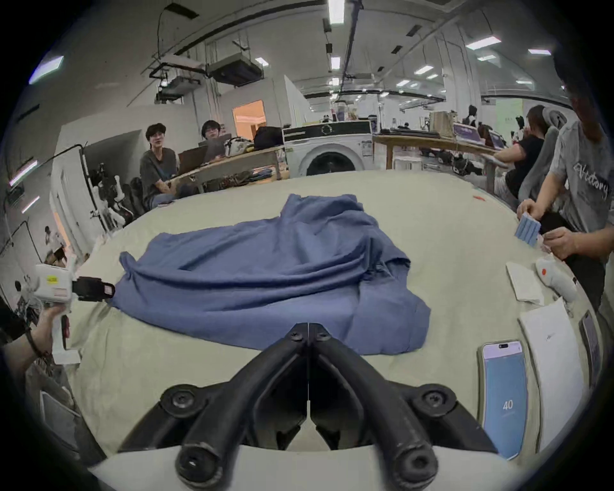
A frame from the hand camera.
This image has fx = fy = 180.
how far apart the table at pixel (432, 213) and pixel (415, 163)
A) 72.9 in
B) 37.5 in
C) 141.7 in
A)
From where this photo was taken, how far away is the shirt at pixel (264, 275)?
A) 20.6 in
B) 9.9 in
B)
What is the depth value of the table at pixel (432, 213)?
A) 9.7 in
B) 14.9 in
B)
